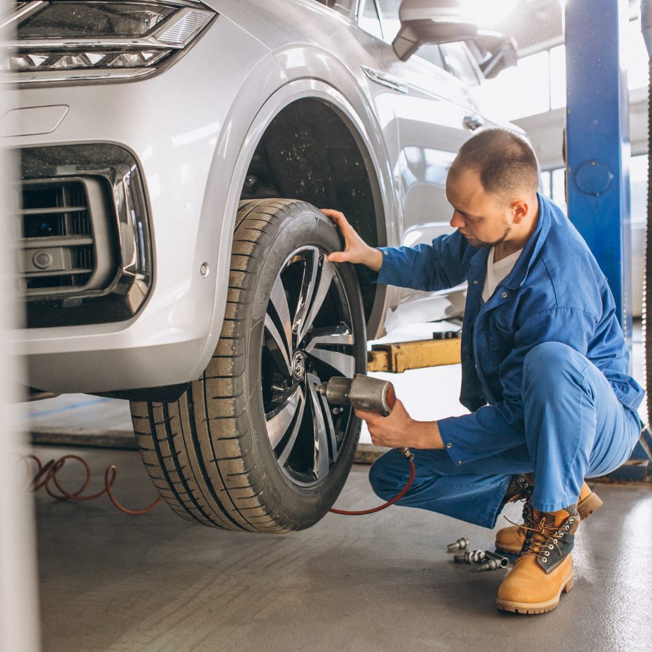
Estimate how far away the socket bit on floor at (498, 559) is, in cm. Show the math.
Edge pixels: (488, 561), (510, 561)
Physical span ≈ 4.9 cm
Apparent span = 510 - 488 = 22 px
Focal length ≈ 720 px
Depth = focal length · physical span / apparent span = 720 · 4.9 / 22 = 160.4 cm
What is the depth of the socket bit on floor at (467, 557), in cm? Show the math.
Edge pixels: (452, 558), (486, 556)
Physical span ≈ 7.7 cm
Apparent span = √((486 - 452)² + (558 - 556)²) = 34 px
Depth = focal length · physical span / apparent span = 720 · 7.7 / 34 = 163.1 cm
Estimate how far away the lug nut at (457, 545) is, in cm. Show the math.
Edge pixels: (446, 551), (469, 542)
Physical span ≈ 5.8 cm
Apparent span = √((469 - 446)² + (551 - 542)²) = 25 px
Depth = focal length · physical span / apparent span = 720 · 5.8 / 25 = 167.0 cm
